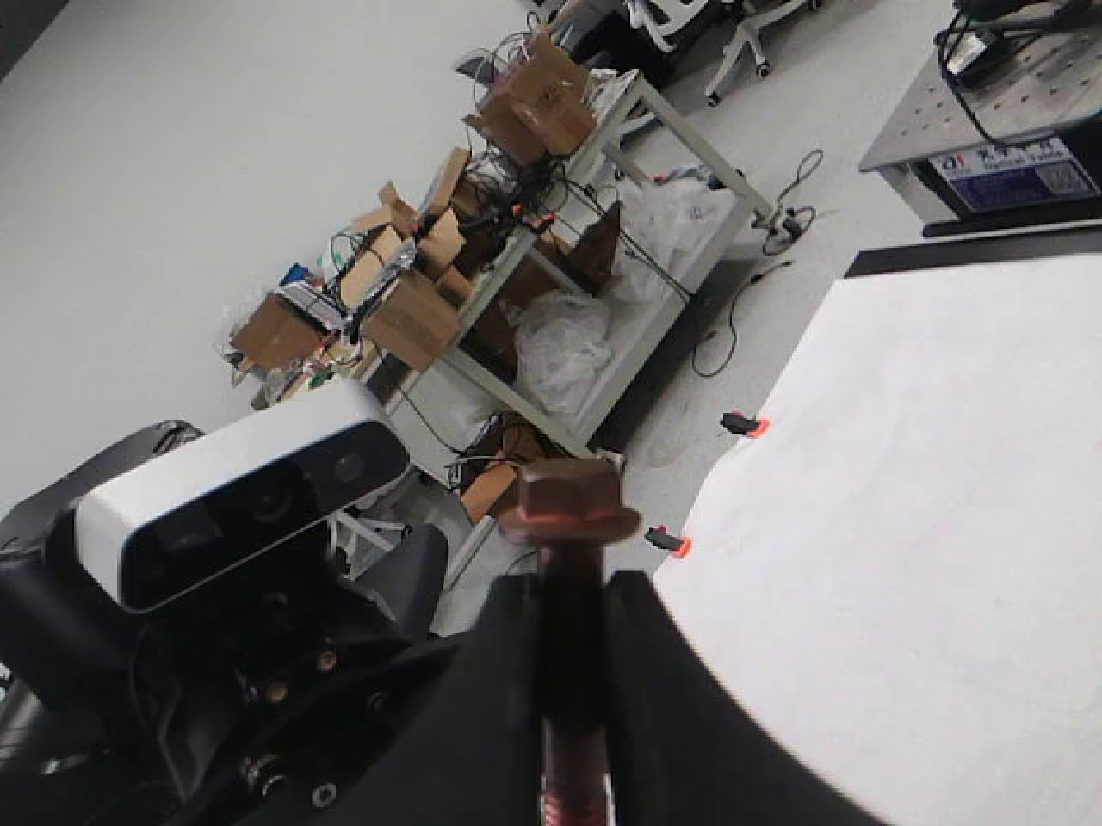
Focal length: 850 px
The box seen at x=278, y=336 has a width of 8.8 inches.
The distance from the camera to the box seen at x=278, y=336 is 122.7 inches.
